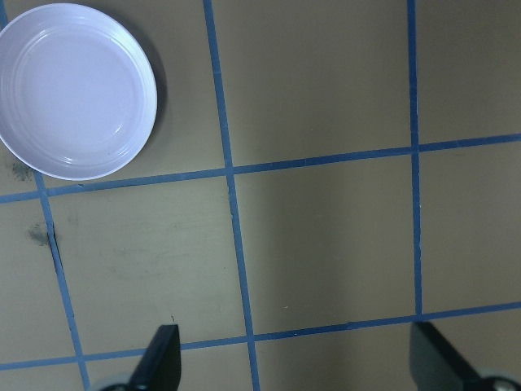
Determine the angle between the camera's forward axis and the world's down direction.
about 12 degrees
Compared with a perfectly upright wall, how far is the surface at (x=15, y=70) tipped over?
about 66 degrees
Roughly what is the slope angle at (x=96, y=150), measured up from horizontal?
about 14 degrees
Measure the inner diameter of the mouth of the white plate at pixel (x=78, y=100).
about 19.0 cm
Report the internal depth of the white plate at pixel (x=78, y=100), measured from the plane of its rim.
about 2.0 cm
